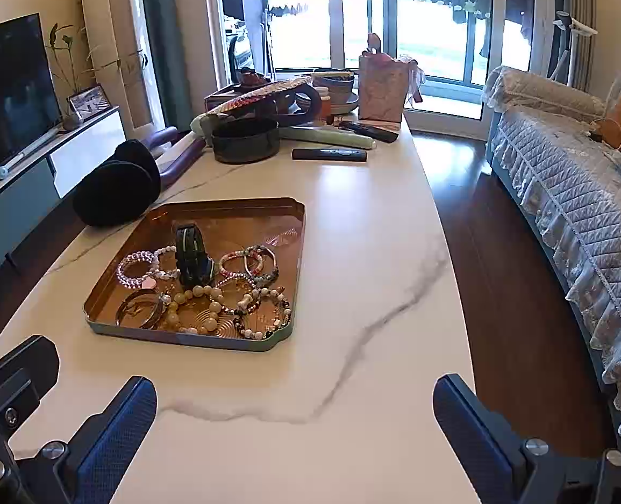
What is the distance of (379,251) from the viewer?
1.367ft

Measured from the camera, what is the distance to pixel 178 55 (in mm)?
1809

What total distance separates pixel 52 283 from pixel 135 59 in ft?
5.447

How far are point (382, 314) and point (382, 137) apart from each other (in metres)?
0.523

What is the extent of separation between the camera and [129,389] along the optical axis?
8.8 centimetres

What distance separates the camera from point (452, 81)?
284.2 centimetres

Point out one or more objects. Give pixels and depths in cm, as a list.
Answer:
- marble table [350,480]: 20.6 cm

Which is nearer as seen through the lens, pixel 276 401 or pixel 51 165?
pixel 276 401

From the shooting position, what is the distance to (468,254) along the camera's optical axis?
1.028 metres

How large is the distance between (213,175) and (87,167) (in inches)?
46.49

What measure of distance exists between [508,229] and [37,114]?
6.977 feet

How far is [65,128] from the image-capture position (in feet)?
3.957

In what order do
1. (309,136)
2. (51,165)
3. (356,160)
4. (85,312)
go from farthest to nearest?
(51,165), (309,136), (356,160), (85,312)

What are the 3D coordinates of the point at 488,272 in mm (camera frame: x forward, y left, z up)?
(960, -577, -55)

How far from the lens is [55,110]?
1.158 m

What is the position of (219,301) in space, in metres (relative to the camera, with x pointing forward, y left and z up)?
(0.347, 0.099, -0.053)

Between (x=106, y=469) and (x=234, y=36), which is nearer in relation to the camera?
(x=106, y=469)

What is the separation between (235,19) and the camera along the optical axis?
2.267 metres
